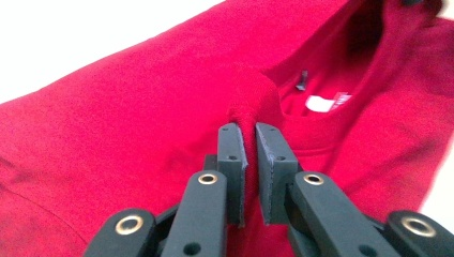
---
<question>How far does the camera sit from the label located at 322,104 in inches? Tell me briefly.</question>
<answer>It's roughly 7.8 in from the lens.</answer>
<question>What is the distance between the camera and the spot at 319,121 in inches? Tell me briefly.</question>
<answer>6.8 in from the camera.</answer>
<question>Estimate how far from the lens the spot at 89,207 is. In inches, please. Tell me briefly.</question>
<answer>Looks like 5.6 in.</answer>
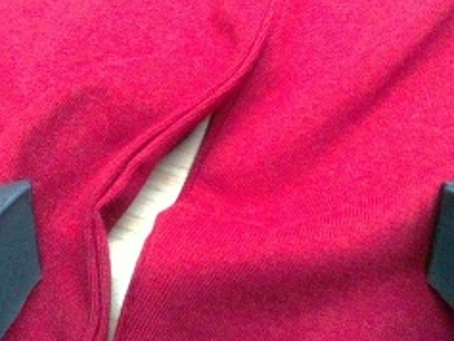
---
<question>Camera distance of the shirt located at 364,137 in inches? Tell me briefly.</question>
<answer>I'd estimate 4.0 in.</answer>
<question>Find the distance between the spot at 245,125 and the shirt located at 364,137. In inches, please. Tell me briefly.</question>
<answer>About 1.1 in, straight-line.</answer>
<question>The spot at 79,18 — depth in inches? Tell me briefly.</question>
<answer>Approximately 4.4 in.</answer>
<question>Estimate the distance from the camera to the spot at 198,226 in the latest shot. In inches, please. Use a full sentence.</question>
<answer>The spot at 198,226 in the latest shot sits about 3.6 in away.</answer>
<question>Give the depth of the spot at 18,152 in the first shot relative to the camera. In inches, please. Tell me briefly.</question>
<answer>Roughly 6.6 in.</answer>
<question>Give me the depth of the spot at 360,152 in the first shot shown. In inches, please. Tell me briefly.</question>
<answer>6.6 in, roughly.</answer>
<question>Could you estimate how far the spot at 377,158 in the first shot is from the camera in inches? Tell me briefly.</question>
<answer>6.4 in from the camera.</answer>
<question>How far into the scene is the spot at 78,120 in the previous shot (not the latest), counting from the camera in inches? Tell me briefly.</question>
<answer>7.1 in or so.</answer>
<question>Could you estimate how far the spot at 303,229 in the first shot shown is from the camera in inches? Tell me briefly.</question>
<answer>About 2.4 in from the camera.</answer>
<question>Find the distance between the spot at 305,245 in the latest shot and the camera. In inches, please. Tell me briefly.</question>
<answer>It's 3.4 in away.</answer>
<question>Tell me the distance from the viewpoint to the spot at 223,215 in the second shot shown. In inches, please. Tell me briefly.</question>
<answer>3.7 in, roughly.</answer>
